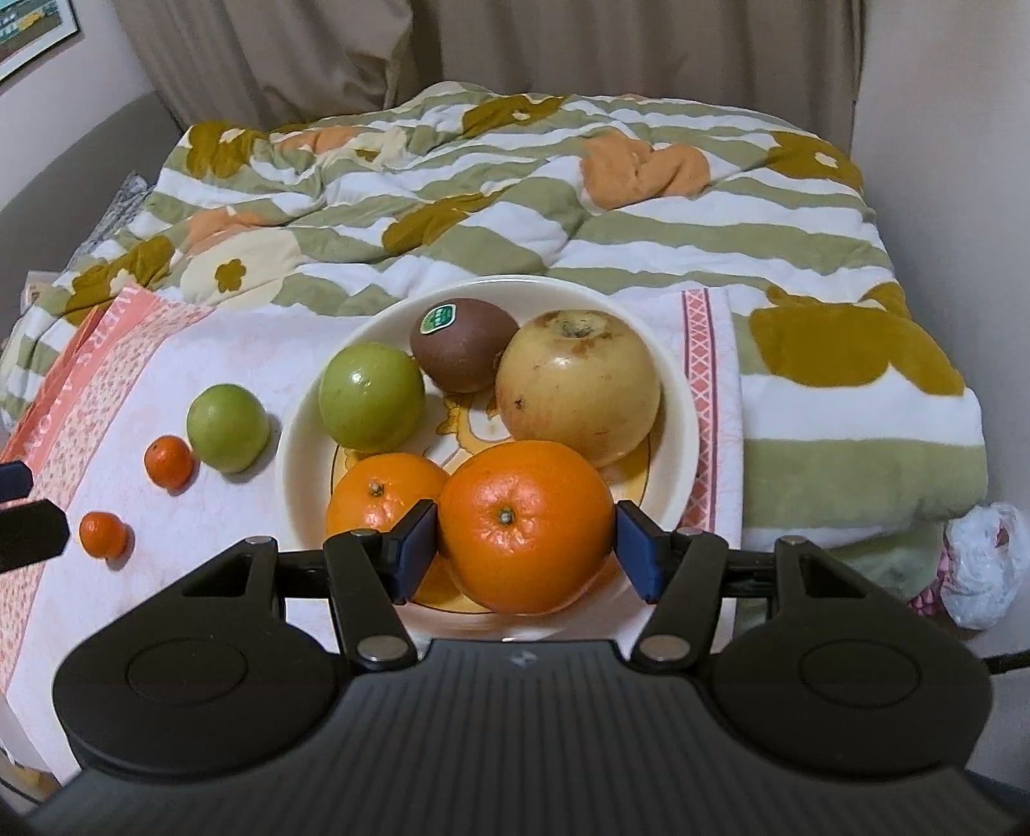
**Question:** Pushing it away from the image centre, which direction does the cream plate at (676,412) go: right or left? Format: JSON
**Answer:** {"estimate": "right"}

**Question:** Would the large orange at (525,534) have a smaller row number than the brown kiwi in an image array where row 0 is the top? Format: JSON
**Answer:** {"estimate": "no"}

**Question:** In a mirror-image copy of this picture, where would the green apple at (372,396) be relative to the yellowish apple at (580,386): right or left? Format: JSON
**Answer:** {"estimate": "right"}

